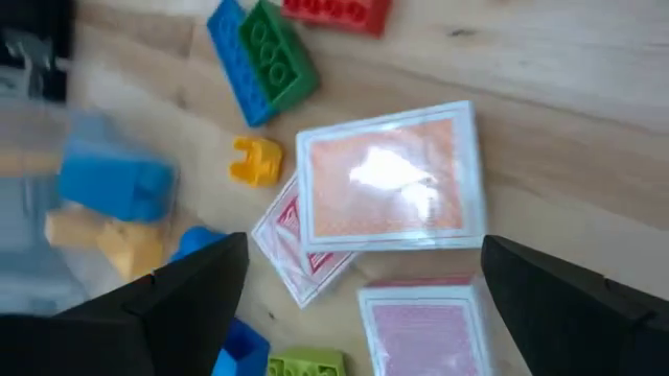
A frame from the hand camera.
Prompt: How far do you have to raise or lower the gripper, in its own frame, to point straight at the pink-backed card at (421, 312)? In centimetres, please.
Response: 6.4 centimetres down.

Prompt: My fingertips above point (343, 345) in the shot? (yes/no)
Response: Yes.

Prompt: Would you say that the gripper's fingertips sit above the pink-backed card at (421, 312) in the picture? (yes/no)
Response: Yes.

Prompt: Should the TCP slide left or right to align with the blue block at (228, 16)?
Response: Left.

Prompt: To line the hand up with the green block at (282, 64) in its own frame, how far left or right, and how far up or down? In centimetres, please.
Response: 4.3 centimetres to the left, then 5.4 centimetres up.

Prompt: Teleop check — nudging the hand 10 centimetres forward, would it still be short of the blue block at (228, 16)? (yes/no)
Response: Yes.

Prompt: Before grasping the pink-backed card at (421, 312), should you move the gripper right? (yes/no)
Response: Yes.

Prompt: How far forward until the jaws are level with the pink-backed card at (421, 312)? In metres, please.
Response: 0.044 metres.

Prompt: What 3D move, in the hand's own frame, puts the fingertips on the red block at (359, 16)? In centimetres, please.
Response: 0.2 centimetres to the right, then 7.9 centimetres up, then 10.8 centimetres forward.

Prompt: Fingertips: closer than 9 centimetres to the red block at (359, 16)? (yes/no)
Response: No.

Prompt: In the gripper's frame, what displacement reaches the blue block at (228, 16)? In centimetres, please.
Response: 9.0 centimetres to the left, then 8.8 centimetres up, then 18.4 centimetres forward.

